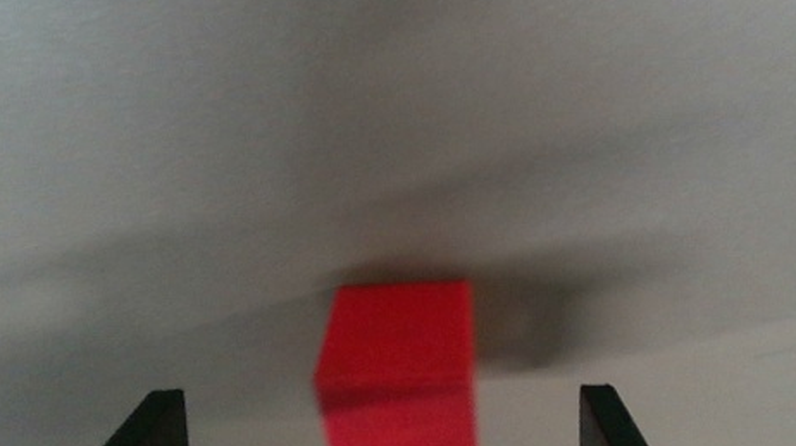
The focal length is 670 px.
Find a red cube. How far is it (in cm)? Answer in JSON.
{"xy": [395, 369], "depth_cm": 15.0}
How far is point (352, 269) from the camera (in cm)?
17.5
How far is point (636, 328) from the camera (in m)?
0.180
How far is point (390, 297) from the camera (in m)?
0.173
